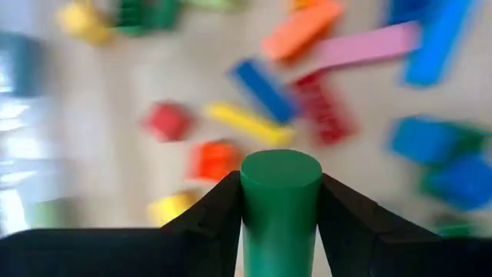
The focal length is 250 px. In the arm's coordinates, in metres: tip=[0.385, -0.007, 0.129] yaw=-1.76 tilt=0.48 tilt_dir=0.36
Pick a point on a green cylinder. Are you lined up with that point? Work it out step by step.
Green cylinder: at (280, 172)
Where the gripper would land: (271, 184)
Offset right in the picture ≈ 0.007 m
Offset up in the picture ≈ 0.006 m
Picture right, in the arm's axes = (cos(yaw), sin(yaw)) = (cos(-1.76), sin(-1.76)) = (-0.188, -0.982)
Picture up, in the arm's axes = (-sin(yaw), cos(yaw)) = (0.982, -0.188)
Move = offset right × picture right + offset up × picture up = 0.007 × (-0.188, -0.982) + 0.006 × (0.982, -0.188) = (0.005, -0.008) m
Target = tip + move = (0.385, -0.007) + (0.005, -0.008) = (0.390, -0.015) m
Distance to move = √(0.005² + (-0.008)²) = 0.009 m
Lined up (within 0.02 m)? 0.009 < 0.02, so yes
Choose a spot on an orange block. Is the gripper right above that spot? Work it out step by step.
Orange block: at (308, 22)
Where the gripper would land: (271, 184)
Offset right in the picture ≈ 0.015 m
Offset up in the picture ≈ 0.123 m
Picture right, in the arm's axes = (cos(yaw), sin(yaw)) = (cos(-1.76), sin(-1.76)) = (-0.188, -0.982)
Picture up, in the arm's axes = (-sin(yaw), cos(yaw)) = (0.982, -0.188)
Move = offset right × picture right + offset up × picture up = 0.015 × (-0.188, -0.982) + 0.123 × (0.982, -0.188) = (0.118, -0.038) m
Target = tip + move = (0.385, -0.007) + (0.118, -0.038) = (0.503, -0.045) m
Distance to move = √(0.118² + (-0.038)²) = 0.124 m
Lined up (within 0.02 m)? 0.124 ≥ 0.02, so no
